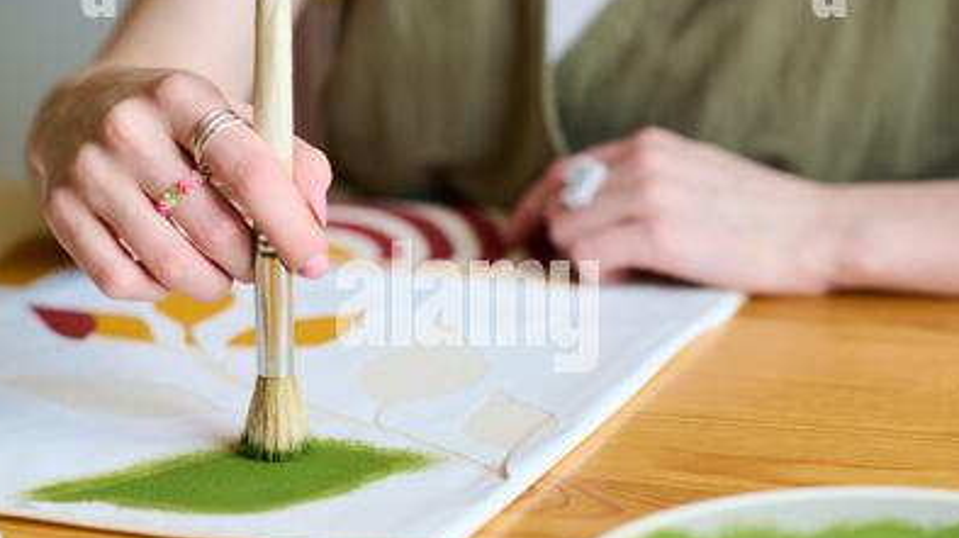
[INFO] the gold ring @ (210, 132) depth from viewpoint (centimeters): 75.6
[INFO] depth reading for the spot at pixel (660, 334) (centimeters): 88.5
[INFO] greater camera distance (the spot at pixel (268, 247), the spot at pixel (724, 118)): spot at pixel (724, 118)
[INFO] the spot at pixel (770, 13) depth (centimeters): 104.4
